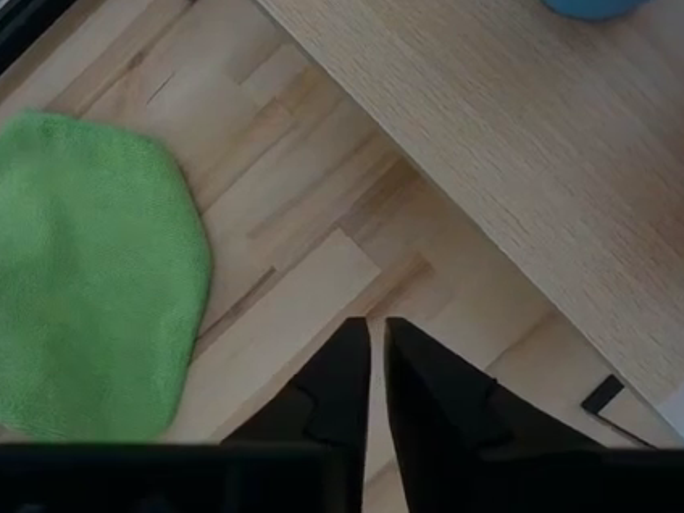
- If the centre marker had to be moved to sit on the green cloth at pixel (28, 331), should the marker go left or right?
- left
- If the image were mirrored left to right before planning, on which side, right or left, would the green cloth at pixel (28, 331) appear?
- right
